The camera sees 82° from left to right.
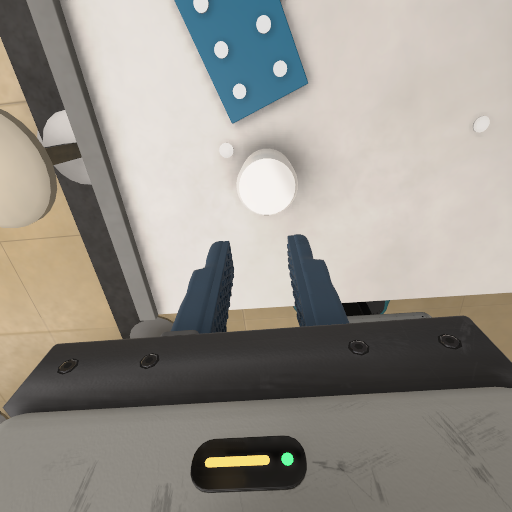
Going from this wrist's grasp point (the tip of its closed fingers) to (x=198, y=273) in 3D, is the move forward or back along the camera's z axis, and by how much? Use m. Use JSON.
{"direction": "back", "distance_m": 0.034}

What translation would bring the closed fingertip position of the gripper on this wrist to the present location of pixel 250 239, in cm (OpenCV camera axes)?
(-1.4, -3.3, 44.6)

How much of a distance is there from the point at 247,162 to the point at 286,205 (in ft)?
0.30

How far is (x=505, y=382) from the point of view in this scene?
0.06 m

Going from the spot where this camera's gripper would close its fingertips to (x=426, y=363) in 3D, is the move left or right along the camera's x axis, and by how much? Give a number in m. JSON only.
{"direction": "right", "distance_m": 0.035}

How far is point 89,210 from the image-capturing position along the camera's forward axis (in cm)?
138.9

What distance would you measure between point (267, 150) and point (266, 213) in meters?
0.11

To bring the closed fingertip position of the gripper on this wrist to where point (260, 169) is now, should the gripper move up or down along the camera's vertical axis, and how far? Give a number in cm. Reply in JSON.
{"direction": "up", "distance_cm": 13.3}

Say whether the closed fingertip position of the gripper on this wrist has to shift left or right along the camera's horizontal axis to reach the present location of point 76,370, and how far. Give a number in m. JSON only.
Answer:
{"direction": "left", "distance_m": 0.046}

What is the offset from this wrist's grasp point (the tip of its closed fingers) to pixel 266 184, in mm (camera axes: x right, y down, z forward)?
(14, -112, 298)

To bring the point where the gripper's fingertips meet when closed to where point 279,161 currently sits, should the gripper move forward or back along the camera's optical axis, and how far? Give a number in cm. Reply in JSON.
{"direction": "forward", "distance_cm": 28.2}

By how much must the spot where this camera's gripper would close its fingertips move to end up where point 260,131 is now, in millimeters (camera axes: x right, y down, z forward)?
(6, -218, 351)

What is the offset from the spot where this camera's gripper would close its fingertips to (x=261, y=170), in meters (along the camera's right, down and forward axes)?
(0.006, -0.131, 0.289)

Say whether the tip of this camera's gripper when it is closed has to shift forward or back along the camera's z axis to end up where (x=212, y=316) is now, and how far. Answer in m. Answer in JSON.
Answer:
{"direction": "back", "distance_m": 0.060}

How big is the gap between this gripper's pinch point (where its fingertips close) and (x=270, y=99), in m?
0.41

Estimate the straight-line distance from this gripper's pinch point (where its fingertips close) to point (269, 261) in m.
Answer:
0.47

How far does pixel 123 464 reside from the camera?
5.0cm

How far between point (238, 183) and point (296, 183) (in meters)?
0.09

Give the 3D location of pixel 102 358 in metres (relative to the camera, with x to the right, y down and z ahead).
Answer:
(-0.039, 0.026, 0.074)

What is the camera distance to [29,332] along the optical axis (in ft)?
5.84
